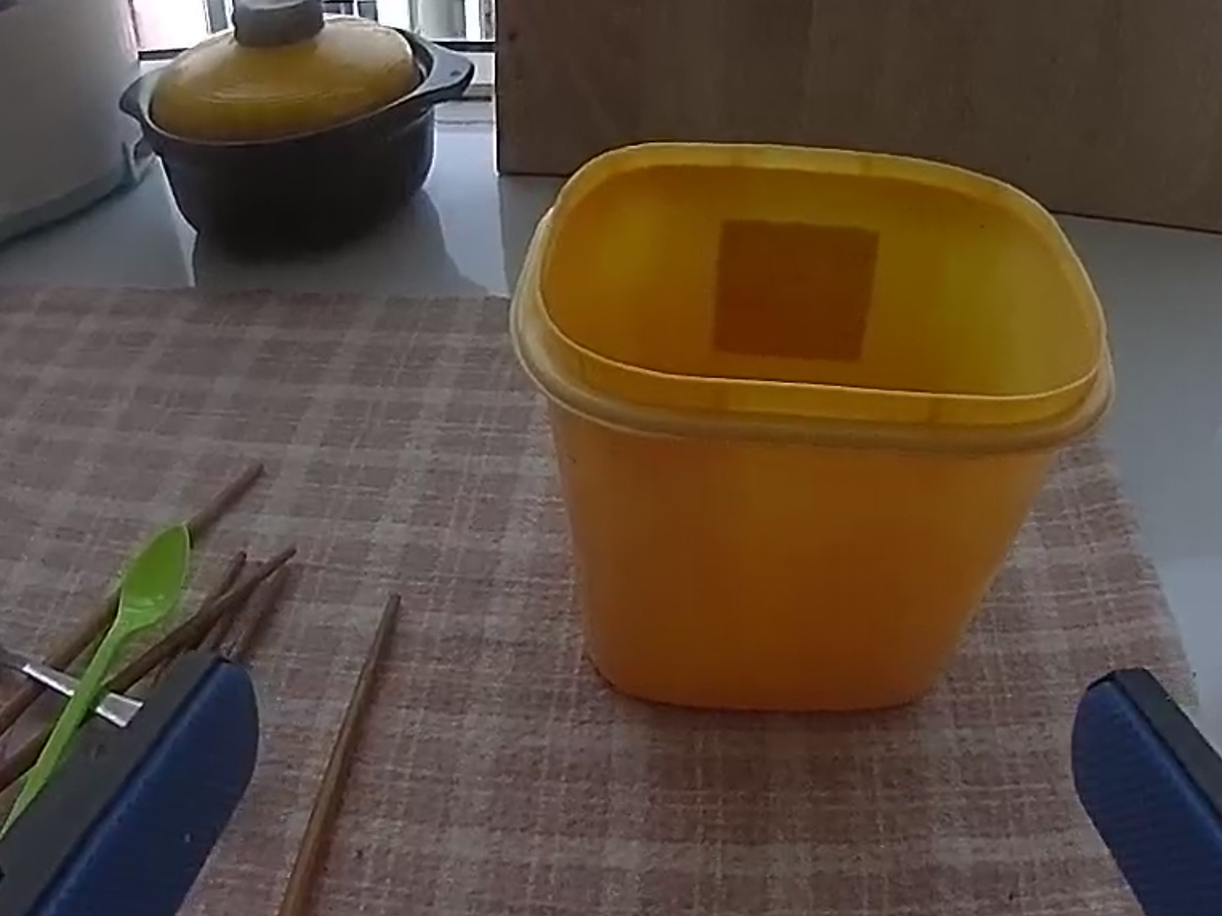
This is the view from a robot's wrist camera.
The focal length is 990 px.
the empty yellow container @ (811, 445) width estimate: 12.5 centimetres
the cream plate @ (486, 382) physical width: no cream plate in this image
